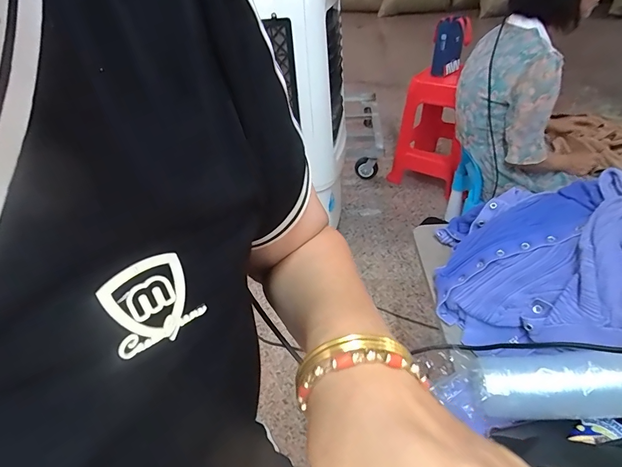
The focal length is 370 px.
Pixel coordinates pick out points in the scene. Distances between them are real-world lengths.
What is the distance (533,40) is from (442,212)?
0.734 m

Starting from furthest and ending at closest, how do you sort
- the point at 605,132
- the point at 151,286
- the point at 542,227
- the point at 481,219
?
the point at 605,132, the point at 481,219, the point at 542,227, the point at 151,286

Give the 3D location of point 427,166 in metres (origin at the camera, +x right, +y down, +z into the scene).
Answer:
(0.515, -0.296, 1.661)

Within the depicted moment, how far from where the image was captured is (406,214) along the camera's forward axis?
1574 mm

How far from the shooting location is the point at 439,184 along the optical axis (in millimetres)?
1741

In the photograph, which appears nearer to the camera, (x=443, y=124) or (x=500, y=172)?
(x=500, y=172)

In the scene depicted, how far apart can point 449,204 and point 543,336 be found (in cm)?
110.0

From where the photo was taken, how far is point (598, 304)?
45.7cm

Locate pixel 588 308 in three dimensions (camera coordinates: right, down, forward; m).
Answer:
(0.343, 0.093, 0.462)

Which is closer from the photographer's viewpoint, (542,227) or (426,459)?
(426,459)

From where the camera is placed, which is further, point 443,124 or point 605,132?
point 443,124

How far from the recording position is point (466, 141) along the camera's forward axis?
117.3 cm

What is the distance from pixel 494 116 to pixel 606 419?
862mm

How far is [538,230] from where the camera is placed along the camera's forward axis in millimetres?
542

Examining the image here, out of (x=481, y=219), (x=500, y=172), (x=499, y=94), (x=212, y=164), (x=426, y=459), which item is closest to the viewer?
(x=426, y=459)

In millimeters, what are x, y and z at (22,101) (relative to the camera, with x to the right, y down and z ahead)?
(-90, -41, 117)

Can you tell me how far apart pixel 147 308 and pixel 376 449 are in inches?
4.02

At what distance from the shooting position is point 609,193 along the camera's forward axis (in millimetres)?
523

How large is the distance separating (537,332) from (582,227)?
0.155m

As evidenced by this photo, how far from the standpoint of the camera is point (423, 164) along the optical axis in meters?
1.674

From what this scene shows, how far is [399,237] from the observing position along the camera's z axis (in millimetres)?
1533

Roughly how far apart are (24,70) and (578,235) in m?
0.593

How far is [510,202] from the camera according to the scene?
654 millimetres
